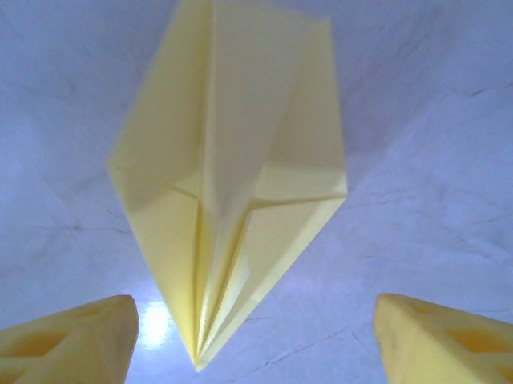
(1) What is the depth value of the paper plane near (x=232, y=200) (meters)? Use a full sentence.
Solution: The paper plane near (x=232, y=200) appears at a camera distance of 0.171 m.
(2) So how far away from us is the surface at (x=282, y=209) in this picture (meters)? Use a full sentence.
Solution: The surface at (x=282, y=209) lies at roughly 0.178 m from the camera.
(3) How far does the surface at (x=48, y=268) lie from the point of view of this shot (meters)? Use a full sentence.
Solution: The depth at the surface at (x=48, y=268) is 0.172 m.
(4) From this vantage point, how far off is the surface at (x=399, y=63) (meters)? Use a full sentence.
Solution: The depth of the surface at (x=399, y=63) is 0.183 m.
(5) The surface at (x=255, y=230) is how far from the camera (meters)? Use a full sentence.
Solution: The distance from the camera to the surface at (x=255, y=230) is 0.175 m.
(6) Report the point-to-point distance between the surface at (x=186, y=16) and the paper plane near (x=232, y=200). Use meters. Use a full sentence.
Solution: The surface at (x=186, y=16) and the paper plane near (x=232, y=200) sit about 0.100 m from each other.
